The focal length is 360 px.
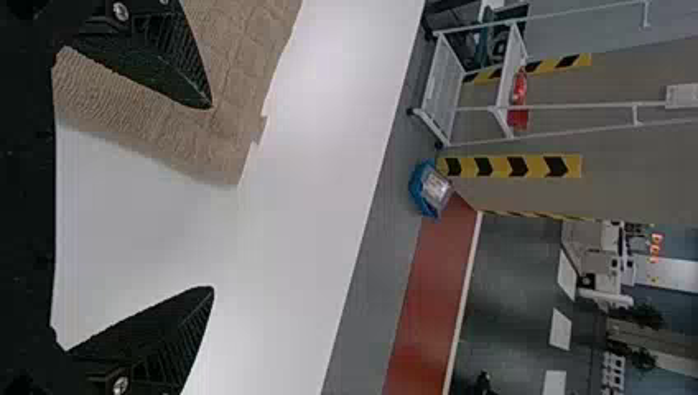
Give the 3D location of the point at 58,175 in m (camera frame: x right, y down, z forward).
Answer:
(-0.175, -0.012, 0.209)

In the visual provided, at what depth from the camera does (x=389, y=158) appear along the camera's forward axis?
6.125 ft

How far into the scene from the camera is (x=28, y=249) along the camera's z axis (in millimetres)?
97

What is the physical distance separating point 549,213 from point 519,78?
101.5 centimetres

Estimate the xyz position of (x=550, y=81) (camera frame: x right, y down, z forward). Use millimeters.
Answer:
(1119, -653, 2021)

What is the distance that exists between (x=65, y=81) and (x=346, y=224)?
0.274m

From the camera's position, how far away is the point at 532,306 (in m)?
4.464

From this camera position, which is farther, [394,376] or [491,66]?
[491,66]

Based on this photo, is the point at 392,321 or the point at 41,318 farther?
the point at 392,321

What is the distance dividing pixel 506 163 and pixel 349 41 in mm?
1819

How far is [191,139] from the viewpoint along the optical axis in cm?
26.3

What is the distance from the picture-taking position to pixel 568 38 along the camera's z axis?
6.629 feet

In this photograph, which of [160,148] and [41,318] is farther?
[160,148]

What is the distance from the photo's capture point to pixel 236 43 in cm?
28.7

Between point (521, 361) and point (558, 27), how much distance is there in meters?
3.678

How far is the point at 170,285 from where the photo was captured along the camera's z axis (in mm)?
261

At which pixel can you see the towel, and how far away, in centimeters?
(234,99), 28.8 centimeters

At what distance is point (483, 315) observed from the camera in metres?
3.102
